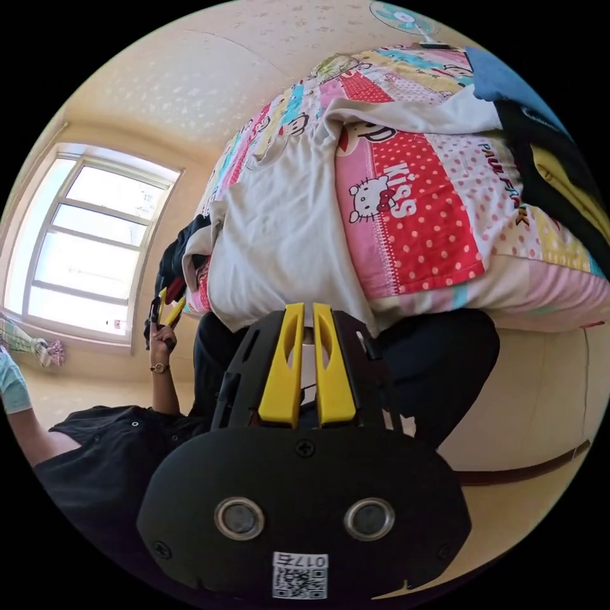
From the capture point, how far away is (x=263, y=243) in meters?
0.332

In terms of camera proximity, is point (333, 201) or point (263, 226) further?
point (263, 226)

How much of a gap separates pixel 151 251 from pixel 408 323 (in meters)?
1.708

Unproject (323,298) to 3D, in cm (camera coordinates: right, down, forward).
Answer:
(2.7, -1.7, 25.1)

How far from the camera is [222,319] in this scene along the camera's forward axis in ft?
1.589

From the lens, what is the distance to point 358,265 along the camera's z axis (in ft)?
0.680

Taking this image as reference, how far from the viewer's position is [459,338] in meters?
0.155

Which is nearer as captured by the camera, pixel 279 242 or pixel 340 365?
pixel 340 365

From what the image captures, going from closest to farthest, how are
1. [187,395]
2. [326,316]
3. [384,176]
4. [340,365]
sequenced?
1. [340,365]
2. [326,316]
3. [384,176]
4. [187,395]

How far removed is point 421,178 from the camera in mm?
158

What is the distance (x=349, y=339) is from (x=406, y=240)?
0.492ft

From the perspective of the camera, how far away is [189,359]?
1.320m

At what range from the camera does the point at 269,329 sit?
95mm

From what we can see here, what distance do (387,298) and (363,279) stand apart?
3.7cm

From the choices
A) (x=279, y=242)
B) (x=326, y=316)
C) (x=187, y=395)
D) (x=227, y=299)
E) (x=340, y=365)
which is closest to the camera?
(x=340, y=365)

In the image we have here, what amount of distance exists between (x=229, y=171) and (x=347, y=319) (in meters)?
1.057

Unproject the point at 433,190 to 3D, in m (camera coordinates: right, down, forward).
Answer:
(0.151, -0.142, 0.148)

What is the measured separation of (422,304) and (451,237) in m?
0.081

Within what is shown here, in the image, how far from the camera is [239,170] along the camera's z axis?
0.602m

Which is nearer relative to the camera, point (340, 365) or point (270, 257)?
point (340, 365)

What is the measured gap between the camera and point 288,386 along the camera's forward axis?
6.8cm

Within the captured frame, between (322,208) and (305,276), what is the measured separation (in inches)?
4.22

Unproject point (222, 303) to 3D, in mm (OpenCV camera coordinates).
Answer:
(-218, -20, 438)
